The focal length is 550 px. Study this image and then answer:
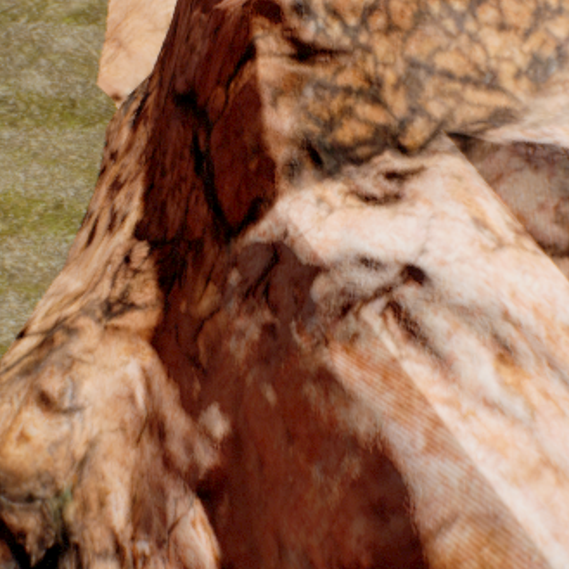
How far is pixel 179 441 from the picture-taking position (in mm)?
5578

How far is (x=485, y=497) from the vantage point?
281 cm

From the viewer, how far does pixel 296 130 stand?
15.2ft

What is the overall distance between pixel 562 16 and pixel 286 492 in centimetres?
410

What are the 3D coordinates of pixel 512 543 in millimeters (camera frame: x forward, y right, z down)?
(2672, 1019, 1144)

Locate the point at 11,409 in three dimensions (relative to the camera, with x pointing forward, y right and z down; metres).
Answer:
(7.15, -3.50, 1.55)

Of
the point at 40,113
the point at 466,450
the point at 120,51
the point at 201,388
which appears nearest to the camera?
the point at 466,450

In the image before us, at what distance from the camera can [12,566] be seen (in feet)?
22.6

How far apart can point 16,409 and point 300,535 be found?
4617mm

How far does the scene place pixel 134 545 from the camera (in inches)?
234

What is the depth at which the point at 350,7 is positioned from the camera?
177 inches

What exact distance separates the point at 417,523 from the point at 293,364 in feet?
4.76

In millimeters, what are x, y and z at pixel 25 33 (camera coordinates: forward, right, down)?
(12068, -6034, -5848)

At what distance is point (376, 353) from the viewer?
3507mm

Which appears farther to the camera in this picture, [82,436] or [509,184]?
[82,436]

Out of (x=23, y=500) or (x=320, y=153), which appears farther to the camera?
(x=23, y=500)

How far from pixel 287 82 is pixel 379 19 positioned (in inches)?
35.7

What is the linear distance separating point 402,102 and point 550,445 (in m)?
2.70

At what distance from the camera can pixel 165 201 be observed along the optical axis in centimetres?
696

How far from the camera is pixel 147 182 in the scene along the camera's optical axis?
298 inches

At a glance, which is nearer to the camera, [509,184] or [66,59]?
[509,184]

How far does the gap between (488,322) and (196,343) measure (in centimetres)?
326

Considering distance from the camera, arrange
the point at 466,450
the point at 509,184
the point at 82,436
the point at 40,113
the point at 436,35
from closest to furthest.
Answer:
1. the point at 466,450
2. the point at 509,184
3. the point at 436,35
4. the point at 82,436
5. the point at 40,113
